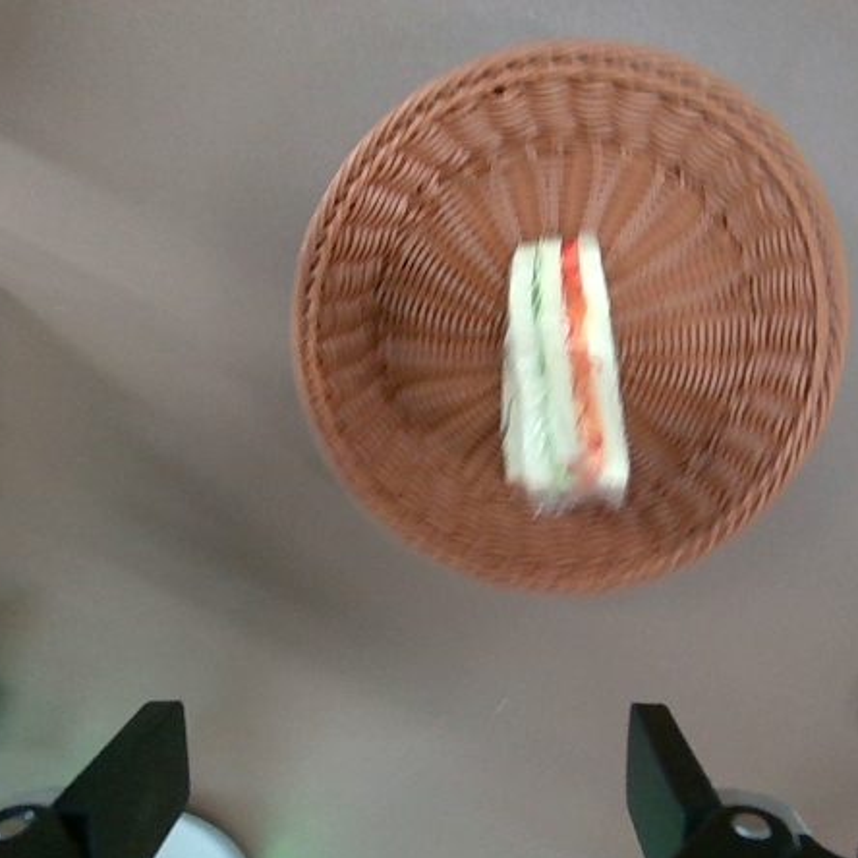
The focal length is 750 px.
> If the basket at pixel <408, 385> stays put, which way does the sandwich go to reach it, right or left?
left
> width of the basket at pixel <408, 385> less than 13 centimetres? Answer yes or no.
no
